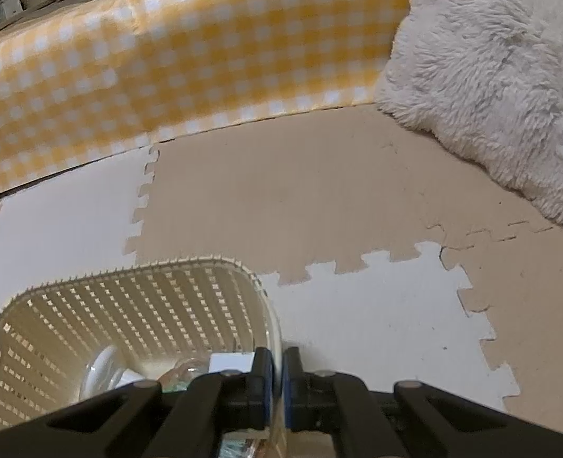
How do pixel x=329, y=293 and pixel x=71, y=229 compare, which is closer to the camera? Pixel x=329, y=293
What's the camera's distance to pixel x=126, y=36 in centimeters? 40.7 cm
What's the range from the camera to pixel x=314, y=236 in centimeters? 35.5 cm
